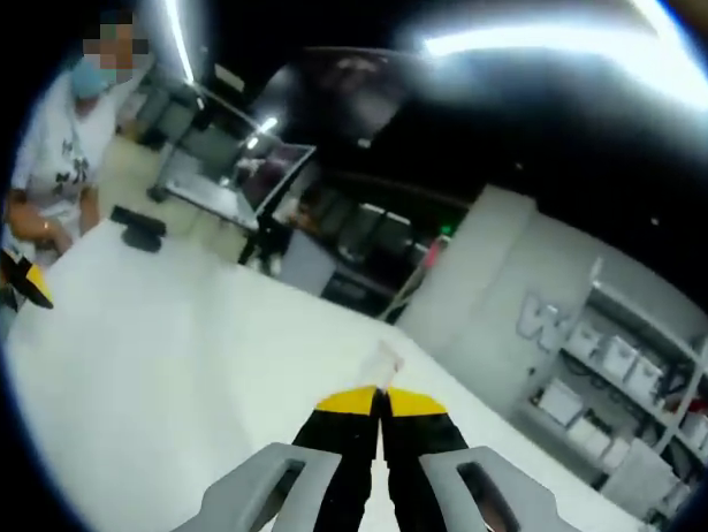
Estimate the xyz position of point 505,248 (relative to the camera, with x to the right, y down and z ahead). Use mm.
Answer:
(1629, -207, 2280)

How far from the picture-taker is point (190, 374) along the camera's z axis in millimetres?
223

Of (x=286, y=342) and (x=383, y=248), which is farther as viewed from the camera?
(x=383, y=248)

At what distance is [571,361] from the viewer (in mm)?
1501

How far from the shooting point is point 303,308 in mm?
673

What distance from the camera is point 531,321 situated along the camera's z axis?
196.9cm

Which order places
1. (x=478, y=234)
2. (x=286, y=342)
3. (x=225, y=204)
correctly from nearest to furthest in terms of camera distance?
1. (x=286, y=342)
2. (x=225, y=204)
3. (x=478, y=234)

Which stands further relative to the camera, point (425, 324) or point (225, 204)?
point (425, 324)

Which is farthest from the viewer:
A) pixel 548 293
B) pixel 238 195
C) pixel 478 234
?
pixel 478 234

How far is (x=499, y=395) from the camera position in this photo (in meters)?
1.866

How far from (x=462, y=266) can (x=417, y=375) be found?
2.134 m

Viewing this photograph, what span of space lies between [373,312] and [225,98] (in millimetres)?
3879

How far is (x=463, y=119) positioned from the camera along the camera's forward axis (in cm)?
218.4

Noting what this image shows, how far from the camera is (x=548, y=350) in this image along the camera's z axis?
1729 millimetres

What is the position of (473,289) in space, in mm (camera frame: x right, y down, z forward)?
(1263, 245, 2372)

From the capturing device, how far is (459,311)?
2383 mm

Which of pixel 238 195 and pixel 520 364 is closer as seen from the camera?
pixel 238 195

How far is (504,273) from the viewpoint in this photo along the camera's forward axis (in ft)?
7.651

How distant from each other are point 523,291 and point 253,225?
2582 millimetres

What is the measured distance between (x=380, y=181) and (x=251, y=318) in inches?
148.42

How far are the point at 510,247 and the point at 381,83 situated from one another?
2.396m

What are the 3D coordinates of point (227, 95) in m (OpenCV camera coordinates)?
(-2.040, -2.682, 2.769)

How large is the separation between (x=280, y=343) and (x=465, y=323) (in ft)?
7.710
